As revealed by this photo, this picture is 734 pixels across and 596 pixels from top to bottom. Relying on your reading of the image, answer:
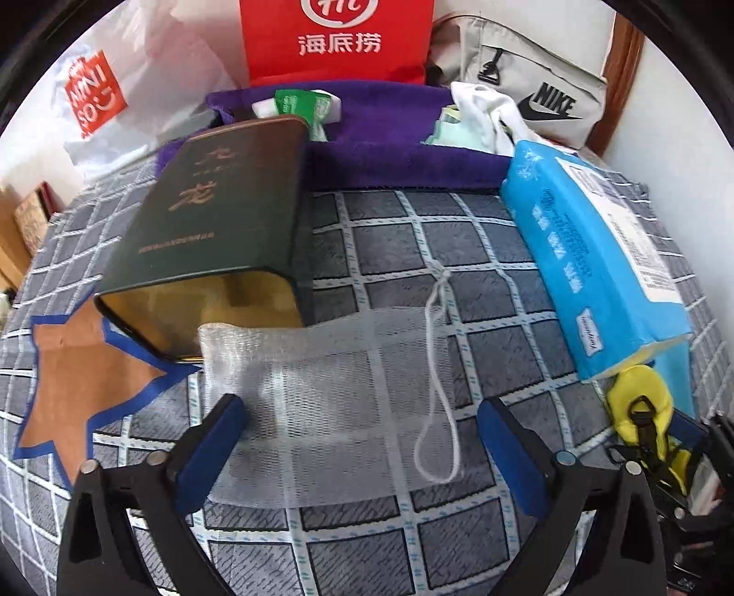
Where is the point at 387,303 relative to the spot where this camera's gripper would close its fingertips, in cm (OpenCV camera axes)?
(1.2, -4.2, 0.6)

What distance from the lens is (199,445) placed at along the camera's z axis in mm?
68

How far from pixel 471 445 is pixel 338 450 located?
55 millimetres

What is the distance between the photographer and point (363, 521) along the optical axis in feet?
0.285

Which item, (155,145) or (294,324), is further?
(155,145)

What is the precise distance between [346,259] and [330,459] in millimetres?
100

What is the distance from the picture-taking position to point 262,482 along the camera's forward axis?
92 mm

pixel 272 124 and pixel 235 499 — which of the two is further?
pixel 272 124

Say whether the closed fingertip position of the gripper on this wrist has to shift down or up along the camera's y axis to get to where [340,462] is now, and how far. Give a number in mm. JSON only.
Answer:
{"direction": "down", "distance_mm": 21}

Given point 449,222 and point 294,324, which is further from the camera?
point 449,222

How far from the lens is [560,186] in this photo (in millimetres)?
118

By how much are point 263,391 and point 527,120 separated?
1.530 feet

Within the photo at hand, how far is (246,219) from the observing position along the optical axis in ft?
0.253

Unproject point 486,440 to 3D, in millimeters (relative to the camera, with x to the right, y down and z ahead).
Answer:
(48, 47, 95)

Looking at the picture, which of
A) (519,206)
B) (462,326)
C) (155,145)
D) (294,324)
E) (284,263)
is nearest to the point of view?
(284,263)

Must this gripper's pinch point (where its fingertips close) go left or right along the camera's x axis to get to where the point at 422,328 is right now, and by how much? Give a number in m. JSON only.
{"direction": "right", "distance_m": 0.028}

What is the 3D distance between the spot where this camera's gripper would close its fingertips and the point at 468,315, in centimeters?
6.5

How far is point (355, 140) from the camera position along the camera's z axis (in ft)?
0.703

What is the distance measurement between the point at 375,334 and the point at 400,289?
0.029 metres

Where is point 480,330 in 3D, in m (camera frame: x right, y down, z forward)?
(0.059, 0.006, 0.132)

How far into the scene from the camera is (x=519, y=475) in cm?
6.5

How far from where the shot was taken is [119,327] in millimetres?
82

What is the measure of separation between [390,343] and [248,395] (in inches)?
2.59

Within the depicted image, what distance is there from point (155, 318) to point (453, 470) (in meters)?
0.127

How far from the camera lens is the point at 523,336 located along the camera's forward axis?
0.132 meters

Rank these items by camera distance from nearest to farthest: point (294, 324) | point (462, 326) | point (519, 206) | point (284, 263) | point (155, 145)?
1. point (284, 263)
2. point (294, 324)
3. point (462, 326)
4. point (519, 206)
5. point (155, 145)

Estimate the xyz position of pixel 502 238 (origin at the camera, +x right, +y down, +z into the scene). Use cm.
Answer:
(9.3, -5.4, 16.7)
